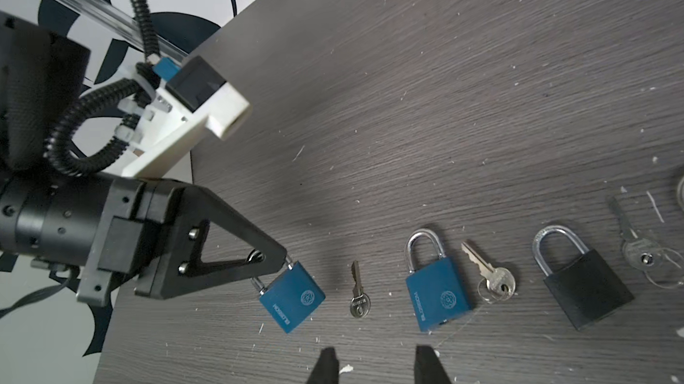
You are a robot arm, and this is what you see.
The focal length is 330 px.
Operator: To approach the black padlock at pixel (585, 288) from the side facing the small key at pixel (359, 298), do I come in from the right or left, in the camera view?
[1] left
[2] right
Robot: [1]
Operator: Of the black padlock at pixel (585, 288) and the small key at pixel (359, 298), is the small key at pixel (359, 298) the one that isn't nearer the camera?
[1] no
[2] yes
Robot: [2]
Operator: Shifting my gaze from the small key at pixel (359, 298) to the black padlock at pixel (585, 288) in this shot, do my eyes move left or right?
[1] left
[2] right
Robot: [2]
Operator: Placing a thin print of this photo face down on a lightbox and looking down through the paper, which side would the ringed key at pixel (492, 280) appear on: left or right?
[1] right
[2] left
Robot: [2]
